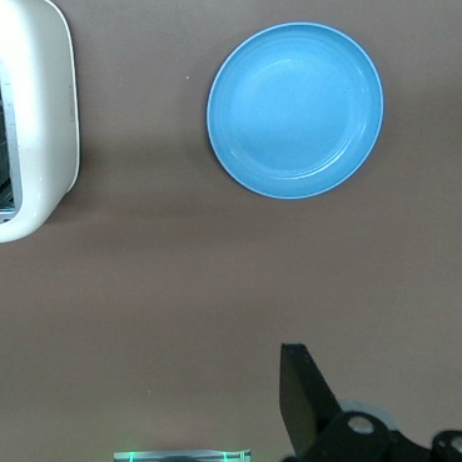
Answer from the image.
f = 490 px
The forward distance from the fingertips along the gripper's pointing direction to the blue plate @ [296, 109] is 41 cm.
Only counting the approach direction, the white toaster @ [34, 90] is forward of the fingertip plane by 25 cm.
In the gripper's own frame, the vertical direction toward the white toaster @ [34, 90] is up.
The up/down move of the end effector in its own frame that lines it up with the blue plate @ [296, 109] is 10 cm up.
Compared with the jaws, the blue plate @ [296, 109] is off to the right.
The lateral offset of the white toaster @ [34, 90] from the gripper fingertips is 10 cm to the left.
